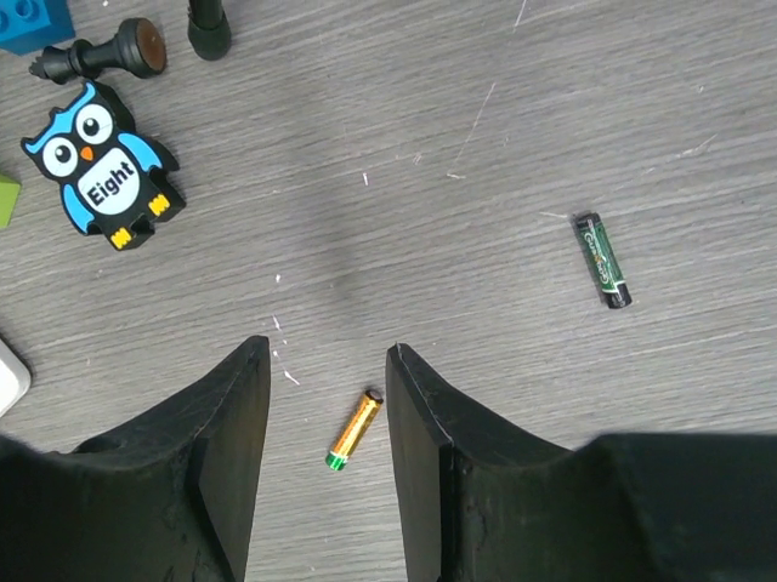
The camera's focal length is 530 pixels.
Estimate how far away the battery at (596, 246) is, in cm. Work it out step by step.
Actual size ≈ 4.4 cm
Edges: (584, 214), (620, 307)
Apparent size = √((620 − 584)² + (307 − 214)²) = 100 px
Depth = focal length × actual size / apparent size = 530 × 4.4 / 100 = 23.3 cm
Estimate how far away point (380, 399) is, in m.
0.26
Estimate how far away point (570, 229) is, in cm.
23.5
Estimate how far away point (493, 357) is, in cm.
24.9
